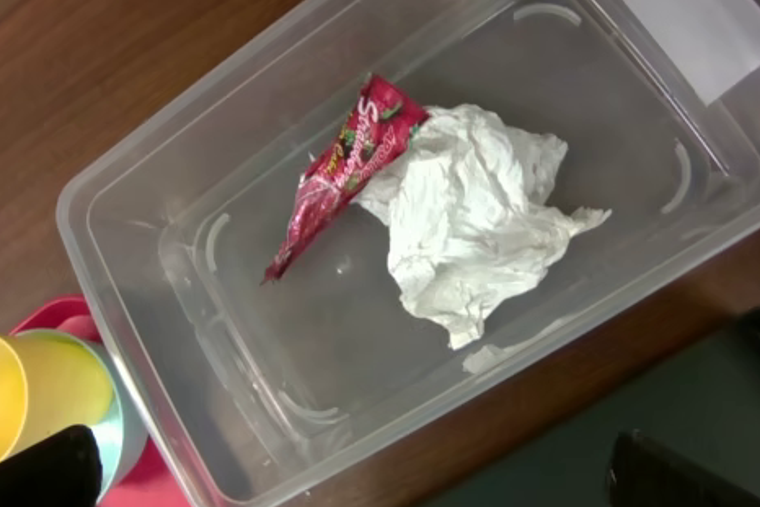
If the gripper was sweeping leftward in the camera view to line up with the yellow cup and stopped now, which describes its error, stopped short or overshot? stopped short
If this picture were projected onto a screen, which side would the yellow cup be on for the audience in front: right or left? left
